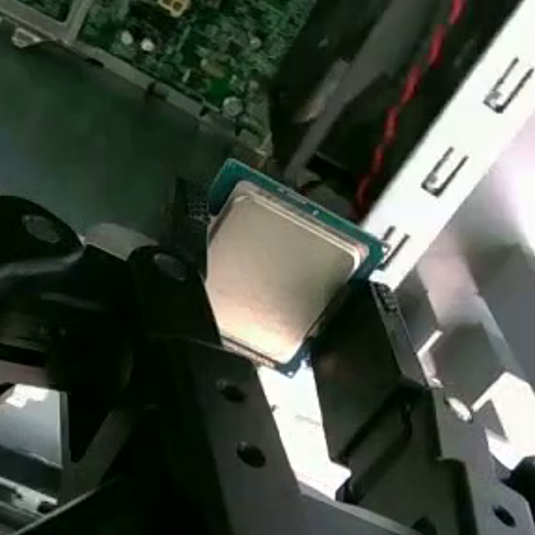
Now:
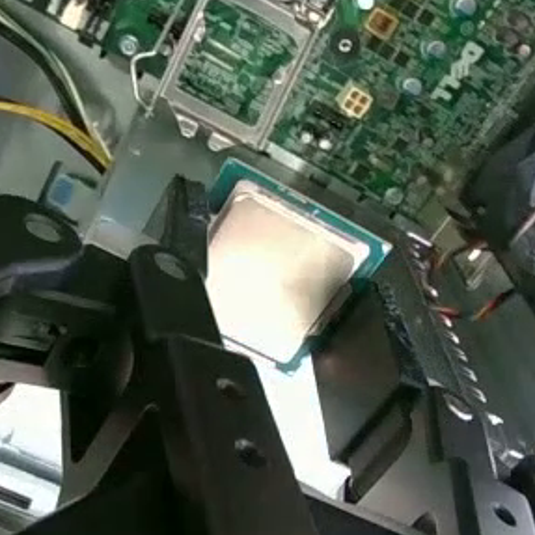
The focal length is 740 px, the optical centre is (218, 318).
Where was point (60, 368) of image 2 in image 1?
on the gripper
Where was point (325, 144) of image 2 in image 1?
[147, 45]
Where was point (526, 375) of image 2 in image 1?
hidden
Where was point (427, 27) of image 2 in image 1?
out of view
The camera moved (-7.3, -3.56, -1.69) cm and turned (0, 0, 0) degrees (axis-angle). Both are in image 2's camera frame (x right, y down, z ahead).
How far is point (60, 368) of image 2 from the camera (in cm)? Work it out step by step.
Same point in image 1: it moves with the camera, so can't triangulate
Depth by eye ≈ 10.9 cm
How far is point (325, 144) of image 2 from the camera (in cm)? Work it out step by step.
Same point in image 1: (147, 45)
Lens distortion: small
With the camera's turn undone = (147, 45) rotated by (0, 0, 0) degrees = (147, 45)
Parallax in x = 147 − 325 = -178 px
Pixels from centre = 147 − 218 = -71 px
Depth = (focal length × move right − pixels from centre × move ahead) / parallax = (740 × (-7.3) − (-71) × (-1.69)) / (-178) = (-5402 − 119.99) / (-178) = -5521.99 / (-178) = 31.0 cm
